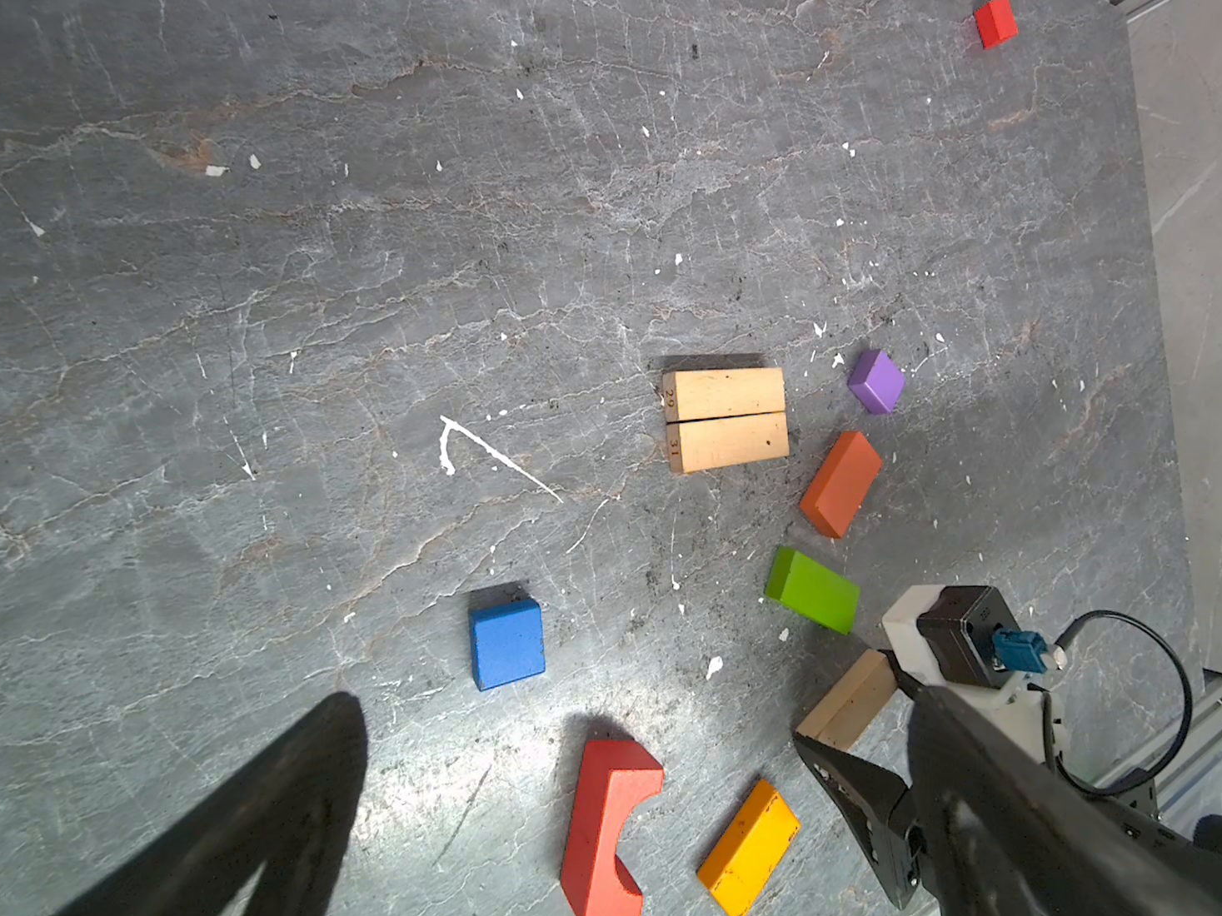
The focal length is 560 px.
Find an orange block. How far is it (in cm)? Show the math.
Pixel: (748, 849)
Edge pixels: (723, 833), (775, 869)
Span in pixels = sqrt((775 - 723)^2 + (869 - 833)^2) = 63 px
Actual span ≈ 3.5 cm
Depth = focal length * actual span / span in pixels = 560 * 3.5 / 63 = 31.1 cm
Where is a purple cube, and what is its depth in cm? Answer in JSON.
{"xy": [875, 381], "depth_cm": 37.1}
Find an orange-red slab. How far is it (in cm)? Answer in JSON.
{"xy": [840, 484], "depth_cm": 35.1}
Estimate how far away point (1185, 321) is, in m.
0.625
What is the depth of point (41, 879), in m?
0.188
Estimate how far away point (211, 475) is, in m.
0.217
